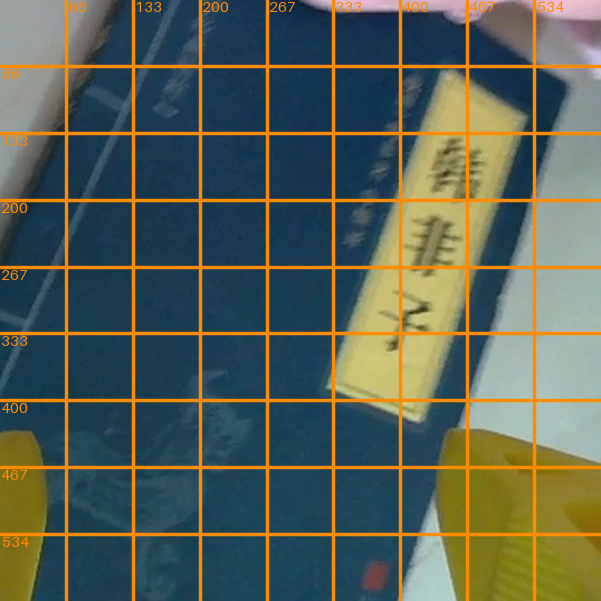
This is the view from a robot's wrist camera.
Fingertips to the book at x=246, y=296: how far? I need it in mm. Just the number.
74

